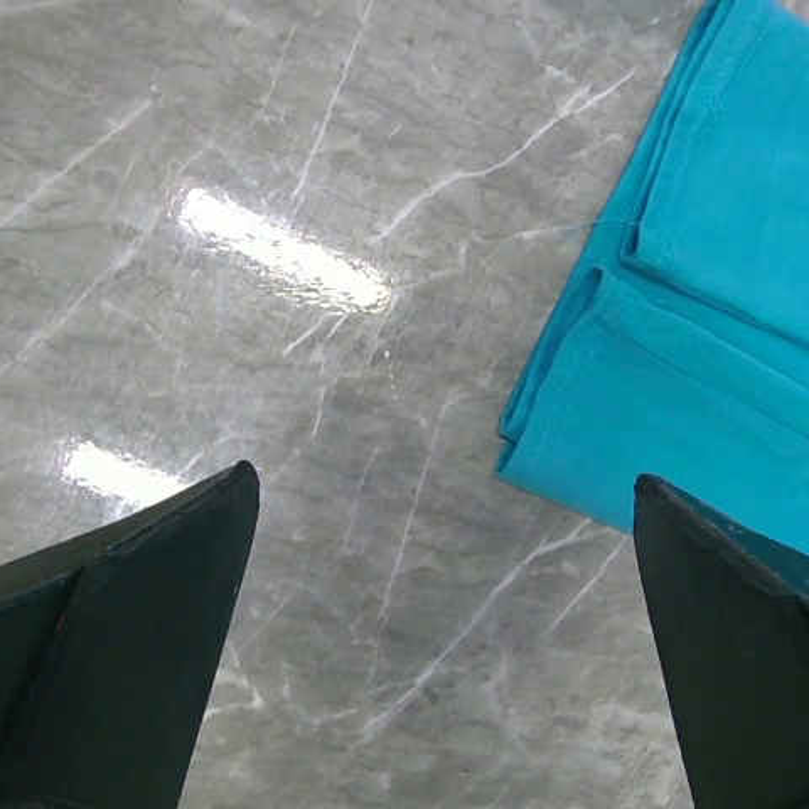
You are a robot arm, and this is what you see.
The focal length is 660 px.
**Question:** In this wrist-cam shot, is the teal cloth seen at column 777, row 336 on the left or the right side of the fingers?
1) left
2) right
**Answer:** 2) right

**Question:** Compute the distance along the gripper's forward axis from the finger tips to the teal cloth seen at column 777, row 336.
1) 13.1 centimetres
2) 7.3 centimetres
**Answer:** 1) 13.1 centimetres

